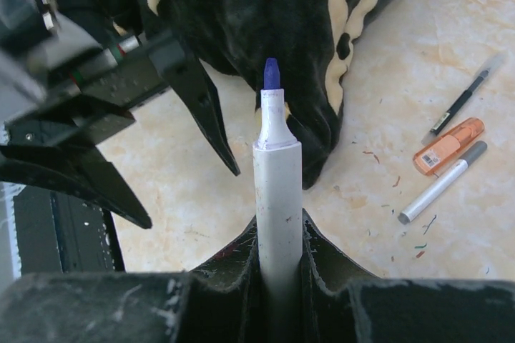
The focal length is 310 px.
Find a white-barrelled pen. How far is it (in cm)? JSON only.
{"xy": [278, 182], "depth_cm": 8.5}
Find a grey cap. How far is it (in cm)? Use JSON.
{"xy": [476, 151], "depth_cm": 32.3}
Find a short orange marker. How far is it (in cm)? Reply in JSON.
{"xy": [448, 146], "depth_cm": 32.6}
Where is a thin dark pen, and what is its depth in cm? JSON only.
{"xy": [460, 104], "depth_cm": 34.3}
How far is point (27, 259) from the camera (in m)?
0.379
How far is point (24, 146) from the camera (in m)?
0.176
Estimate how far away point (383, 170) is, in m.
0.343
